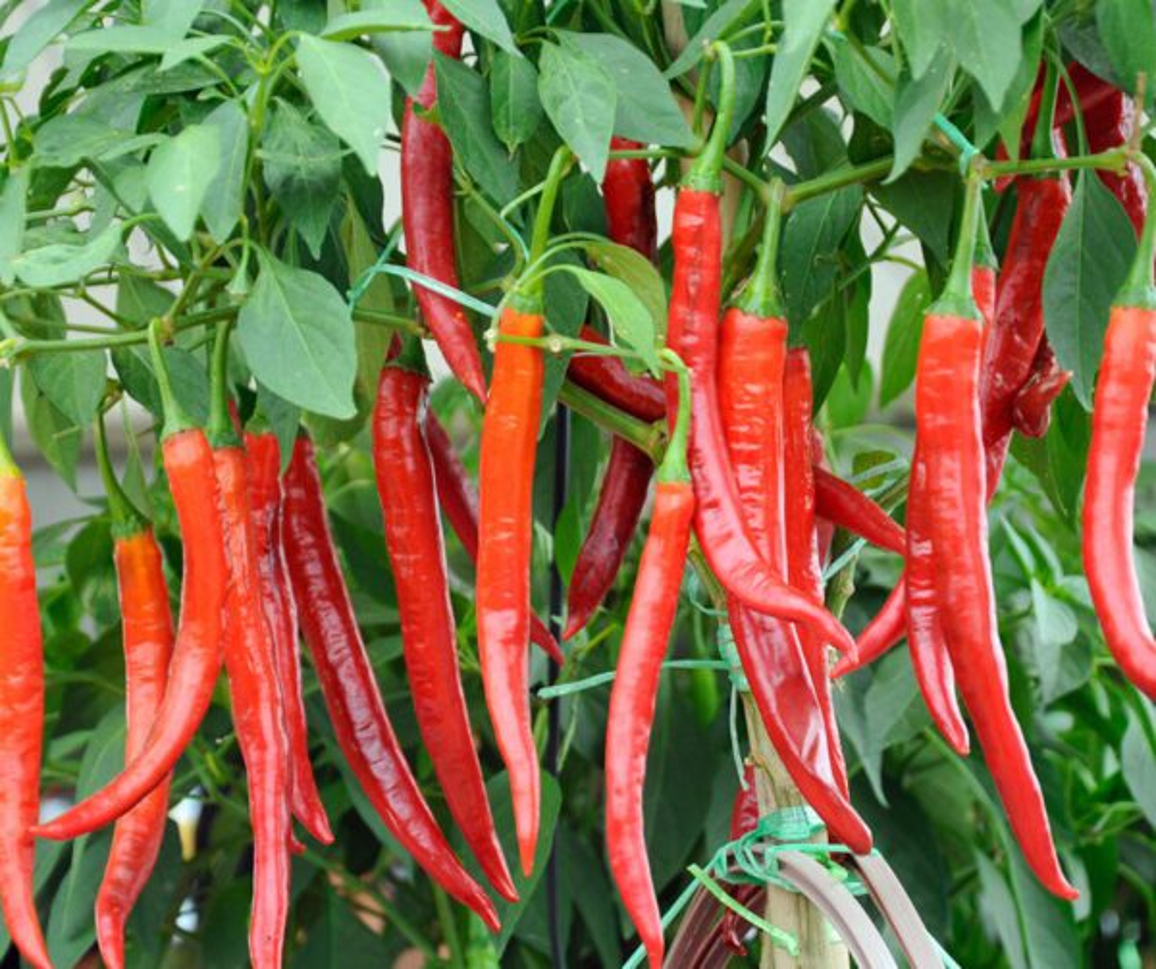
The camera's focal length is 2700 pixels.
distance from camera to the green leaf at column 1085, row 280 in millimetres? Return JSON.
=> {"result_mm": 671}
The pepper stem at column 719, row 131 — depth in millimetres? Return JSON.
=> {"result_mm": 658}
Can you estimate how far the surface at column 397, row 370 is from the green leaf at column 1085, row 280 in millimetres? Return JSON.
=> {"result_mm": 195}
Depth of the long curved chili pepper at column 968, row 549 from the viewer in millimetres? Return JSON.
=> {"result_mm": 655}
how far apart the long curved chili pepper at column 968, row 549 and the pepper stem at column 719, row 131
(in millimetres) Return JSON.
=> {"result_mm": 118}
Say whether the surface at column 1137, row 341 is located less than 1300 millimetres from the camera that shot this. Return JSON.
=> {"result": true}
